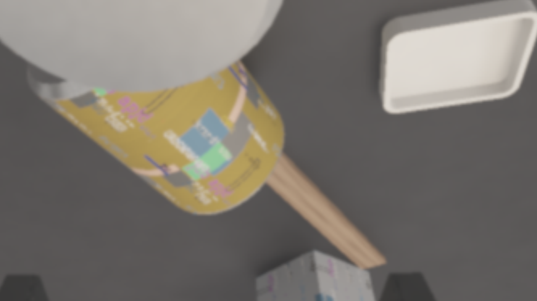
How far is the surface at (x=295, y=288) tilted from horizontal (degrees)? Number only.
90

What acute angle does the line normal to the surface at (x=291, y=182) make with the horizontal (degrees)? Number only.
89

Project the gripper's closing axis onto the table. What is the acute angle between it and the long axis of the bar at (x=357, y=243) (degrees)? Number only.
57

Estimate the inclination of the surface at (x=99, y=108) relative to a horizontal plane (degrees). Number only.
4

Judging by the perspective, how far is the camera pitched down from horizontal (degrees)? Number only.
36

